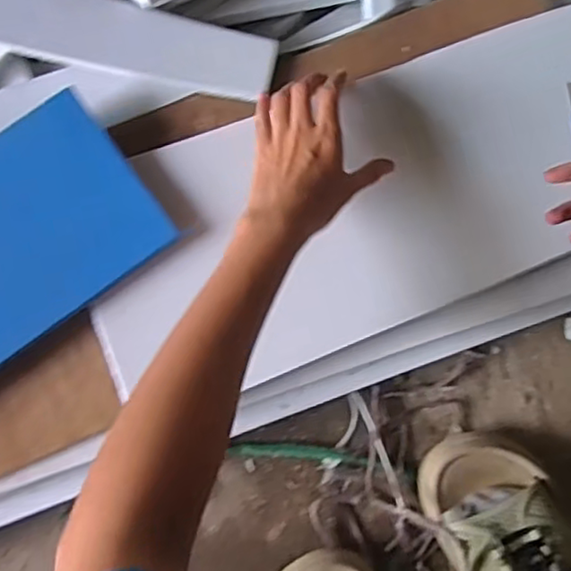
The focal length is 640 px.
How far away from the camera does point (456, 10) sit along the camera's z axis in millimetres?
545

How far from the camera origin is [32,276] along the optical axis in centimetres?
51.2

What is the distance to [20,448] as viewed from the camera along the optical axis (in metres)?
0.511

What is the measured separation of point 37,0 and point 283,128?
0.243 metres

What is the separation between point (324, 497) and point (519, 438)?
0.181 metres

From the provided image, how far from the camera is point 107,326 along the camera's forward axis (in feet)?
1.661

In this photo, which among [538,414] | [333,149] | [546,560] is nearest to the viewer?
[333,149]

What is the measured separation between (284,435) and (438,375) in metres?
0.147

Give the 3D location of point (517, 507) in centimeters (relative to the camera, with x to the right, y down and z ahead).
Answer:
(18.1, 16.7, 53.5)

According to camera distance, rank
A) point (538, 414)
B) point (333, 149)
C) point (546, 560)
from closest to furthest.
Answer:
point (333, 149) < point (546, 560) < point (538, 414)

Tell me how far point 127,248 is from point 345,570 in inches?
12.02

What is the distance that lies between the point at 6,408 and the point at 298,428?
236 mm

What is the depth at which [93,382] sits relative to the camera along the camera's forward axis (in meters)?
0.512

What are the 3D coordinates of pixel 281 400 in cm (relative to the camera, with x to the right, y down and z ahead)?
(-0.3, 8.6, 52.9)

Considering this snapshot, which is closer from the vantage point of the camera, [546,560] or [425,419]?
[546,560]

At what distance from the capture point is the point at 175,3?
52.1 cm

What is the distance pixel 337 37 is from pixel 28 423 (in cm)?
40.5

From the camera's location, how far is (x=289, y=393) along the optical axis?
1.738ft

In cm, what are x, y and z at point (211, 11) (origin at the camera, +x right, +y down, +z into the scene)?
(-7.2, -27.0, 59.6)

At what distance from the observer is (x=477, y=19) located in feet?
1.783

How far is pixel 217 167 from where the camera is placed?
528 millimetres

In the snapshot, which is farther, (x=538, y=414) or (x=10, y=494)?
(x=538, y=414)

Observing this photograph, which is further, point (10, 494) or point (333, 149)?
point (10, 494)
